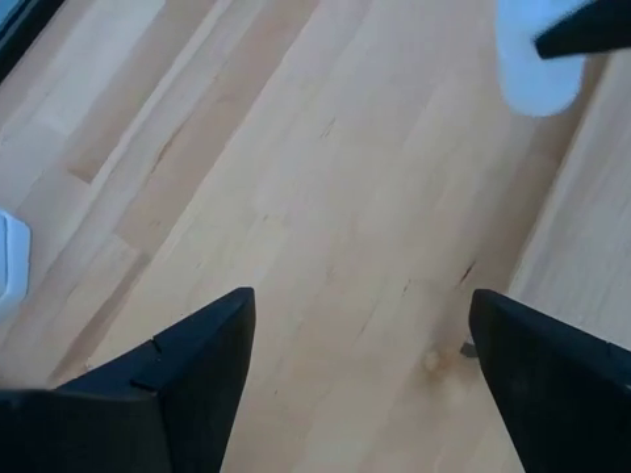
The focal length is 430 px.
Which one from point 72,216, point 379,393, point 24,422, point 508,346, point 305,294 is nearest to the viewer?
point 24,422

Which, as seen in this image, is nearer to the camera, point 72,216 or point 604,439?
point 604,439

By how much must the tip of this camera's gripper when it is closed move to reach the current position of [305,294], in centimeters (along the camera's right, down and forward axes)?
(-2.0, 2.8, 24.4)

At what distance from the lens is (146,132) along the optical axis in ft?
1.315

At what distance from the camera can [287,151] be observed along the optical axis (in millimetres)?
383

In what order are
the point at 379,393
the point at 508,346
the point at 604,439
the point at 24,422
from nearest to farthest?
1. the point at 24,422
2. the point at 604,439
3. the point at 508,346
4. the point at 379,393

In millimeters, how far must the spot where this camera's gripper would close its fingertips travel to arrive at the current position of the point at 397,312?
243

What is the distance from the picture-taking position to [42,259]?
0.382 metres

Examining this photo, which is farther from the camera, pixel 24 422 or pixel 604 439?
pixel 604 439

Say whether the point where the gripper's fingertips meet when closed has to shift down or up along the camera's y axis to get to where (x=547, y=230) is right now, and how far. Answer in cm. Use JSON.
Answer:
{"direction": "up", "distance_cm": 2.4}

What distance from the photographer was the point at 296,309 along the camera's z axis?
35.1 centimetres

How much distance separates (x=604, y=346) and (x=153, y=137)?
40.0cm

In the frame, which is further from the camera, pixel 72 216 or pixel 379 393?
pixel 72 216

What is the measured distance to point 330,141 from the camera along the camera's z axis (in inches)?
15.02

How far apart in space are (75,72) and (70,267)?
0.195 metres

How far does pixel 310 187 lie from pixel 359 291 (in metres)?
0.100

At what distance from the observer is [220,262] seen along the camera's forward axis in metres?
0.366

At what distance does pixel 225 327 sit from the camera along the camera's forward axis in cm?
8.4

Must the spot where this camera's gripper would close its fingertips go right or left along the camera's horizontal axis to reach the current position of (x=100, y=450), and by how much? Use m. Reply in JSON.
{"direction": "left", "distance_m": 0.036}

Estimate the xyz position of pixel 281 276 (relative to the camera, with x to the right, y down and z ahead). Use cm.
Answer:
(-2.8, 3.4, 35.8)

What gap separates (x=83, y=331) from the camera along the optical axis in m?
0.364

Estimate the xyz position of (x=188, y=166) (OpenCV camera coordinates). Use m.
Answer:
(-0.115, -0.064, 0.389)

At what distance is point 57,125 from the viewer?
411 mm

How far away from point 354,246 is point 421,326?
0.278ft

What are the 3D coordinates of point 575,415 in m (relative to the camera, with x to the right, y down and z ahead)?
(0.042, 0.029, 0.067)

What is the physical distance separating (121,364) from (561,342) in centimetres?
7.5

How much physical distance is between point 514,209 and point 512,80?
19.3 cm
